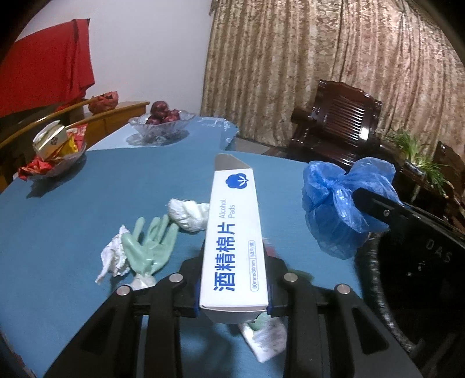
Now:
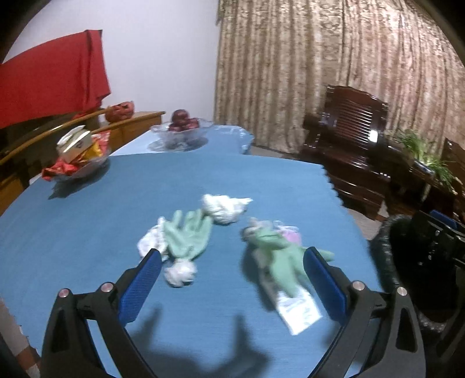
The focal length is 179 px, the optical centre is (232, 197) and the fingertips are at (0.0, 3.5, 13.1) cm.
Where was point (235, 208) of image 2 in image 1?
[203, 216]
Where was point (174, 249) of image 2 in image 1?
[133, 264]
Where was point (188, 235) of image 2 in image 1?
[150, 247]
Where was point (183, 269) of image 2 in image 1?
[141, 286]
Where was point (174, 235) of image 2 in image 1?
[133, 249]
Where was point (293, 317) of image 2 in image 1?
[260, 343]
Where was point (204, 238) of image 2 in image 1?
[167, 249]
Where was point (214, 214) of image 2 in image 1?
[181, 222]
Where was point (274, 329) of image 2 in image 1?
[239, 355]
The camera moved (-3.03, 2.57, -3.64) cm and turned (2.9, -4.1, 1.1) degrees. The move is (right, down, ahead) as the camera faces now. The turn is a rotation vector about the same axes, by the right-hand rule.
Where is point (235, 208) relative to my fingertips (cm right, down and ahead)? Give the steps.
Match in image 1: (203, 216)
Lens distortion: small
Without the rotation = (203, 216) rotated by (-2.9, 4.1, -1.1) degrees = (216, 225)
Parallax in x = 216 - 235 = -19 px
Pixels from centre = 216 - 232 = -16 px
Depth = (focal length · move right - pixels from centre · move ahead) / parallax = (179 · (-3.03) - (-16) · (-3.64)) / (-19) = (-542.37 - 58.24) / (-19) = -600.61 / (-19) = 31.6 cm
Right of the camera = (x - centre x) · depth / focal length = (235 - 232) · 31.6 / 179 = 0.5 cm
Down from the camera = (y - centre y) · depth / focal length = (208 - 197) · 31.6 / 179 = 1.9 cm
From the fingertips = (right, down, depth) - fingertips = (0.5, 1.9, 31.6) - (0.0, 3.5, 13.1) = (0.5, -1.6, 18.5) cm
Would closing now pinch that exact spot? no
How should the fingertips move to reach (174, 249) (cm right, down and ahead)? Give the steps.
Match in image 1: (133, 264)
Lens distortion: too large to triangulate
Estimated depth ≈ 23.5 cm
Right of the camera ≈ -8.2 cm
Down from the camera ≈ 7.3 cm
From the fingertips = (right, down, depth) - fingertips = (-8.2, 7.3, 23.5) - (0.0, 3.5, 13.1) = (-8.2, 3.8, 10.4) cm
Would closing now pinch that exact spot? no
